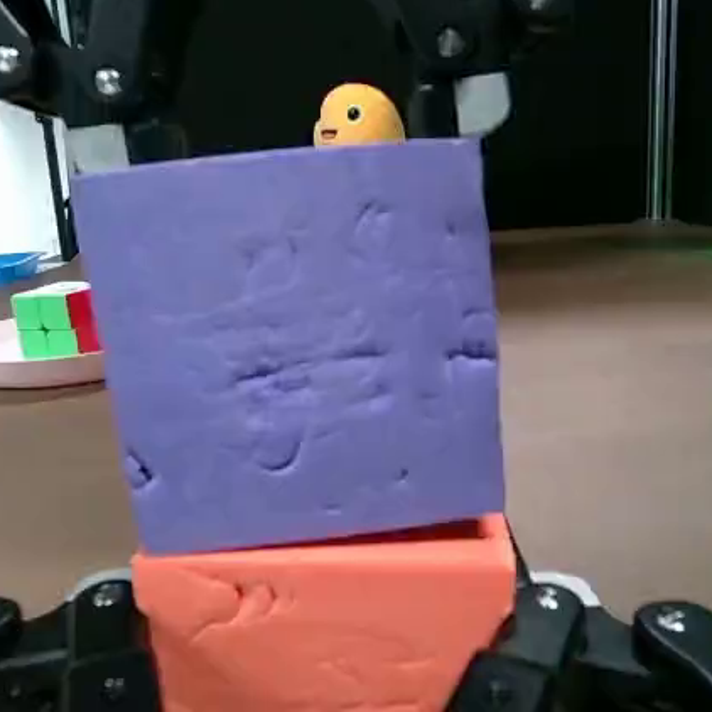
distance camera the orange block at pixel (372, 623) 10.2 cm
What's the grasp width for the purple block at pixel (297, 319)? 5.8 cm
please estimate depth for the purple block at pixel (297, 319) 9.7 cm
